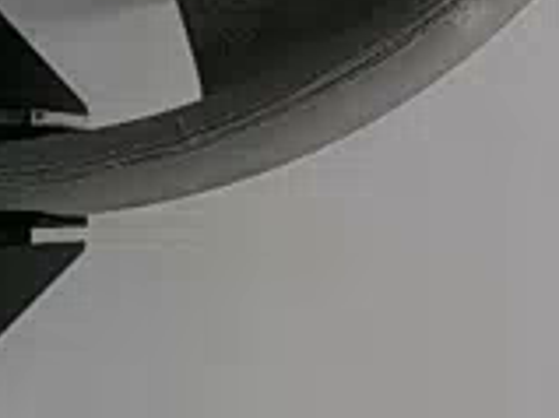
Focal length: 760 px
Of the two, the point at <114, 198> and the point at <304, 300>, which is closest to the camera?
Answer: The point at <114, 198>.
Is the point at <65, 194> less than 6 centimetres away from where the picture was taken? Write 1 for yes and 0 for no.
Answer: 0
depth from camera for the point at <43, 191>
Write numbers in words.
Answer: Fourteen centimetres.
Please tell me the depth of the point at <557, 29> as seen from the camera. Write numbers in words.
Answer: Thirty-eight centimetres.
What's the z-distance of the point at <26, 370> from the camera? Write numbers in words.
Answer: Forty-one centimetres.
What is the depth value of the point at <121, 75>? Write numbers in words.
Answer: Forty centimetres.
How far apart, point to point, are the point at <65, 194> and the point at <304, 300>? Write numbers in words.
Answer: Twenty-seven centimetres.
